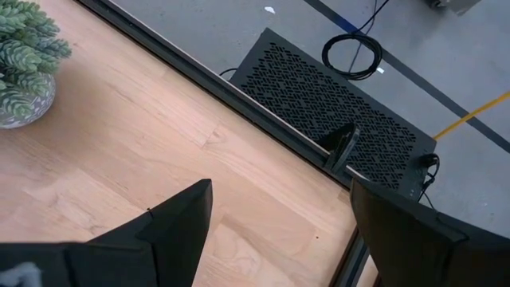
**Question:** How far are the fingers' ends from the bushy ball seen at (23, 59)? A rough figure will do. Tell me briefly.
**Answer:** The bushy ball seen at (23, 59) is located 241 mm from the end effector's fingertips.

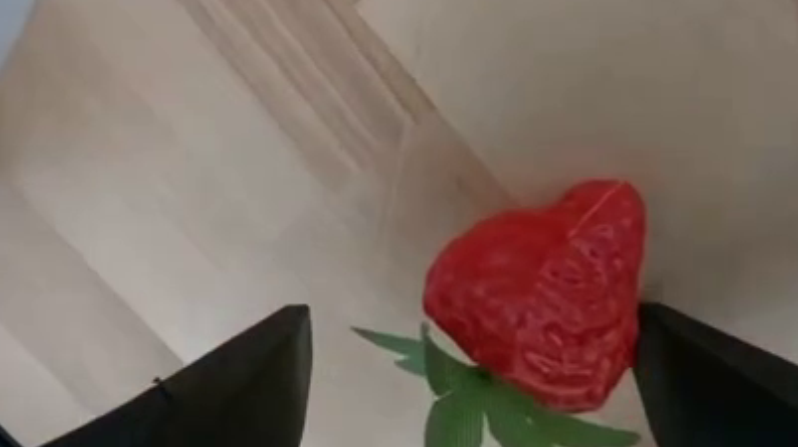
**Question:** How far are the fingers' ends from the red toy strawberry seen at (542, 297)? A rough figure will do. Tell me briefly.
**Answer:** The red toy strawberry seen at (542, 297) is located 24 mm from the end effector's fingertips.

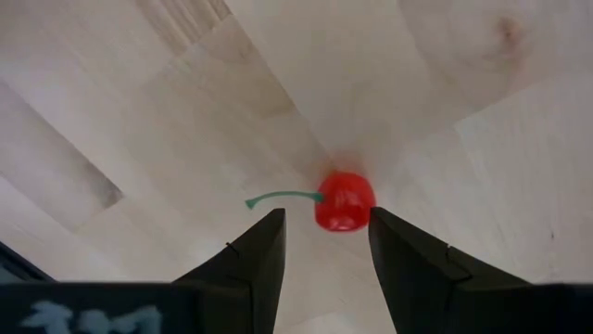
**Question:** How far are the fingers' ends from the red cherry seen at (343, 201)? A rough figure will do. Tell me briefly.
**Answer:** The red cherry seen at (343, 201) is located 20 mm from the end effector's fingertips.

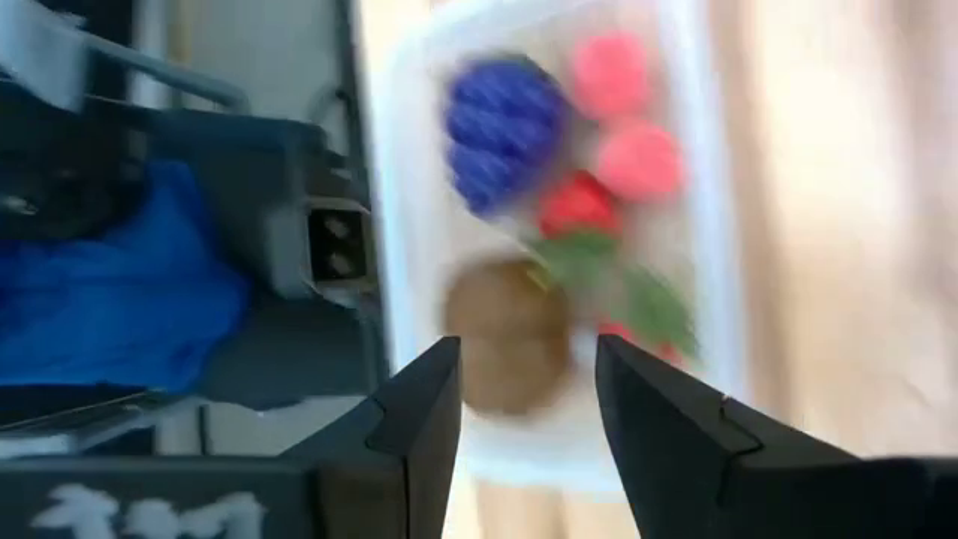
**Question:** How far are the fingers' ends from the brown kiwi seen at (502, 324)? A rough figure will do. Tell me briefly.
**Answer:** The brown kiwi seen at (502, 324) is located 75 mm from the end effector's fingertips.

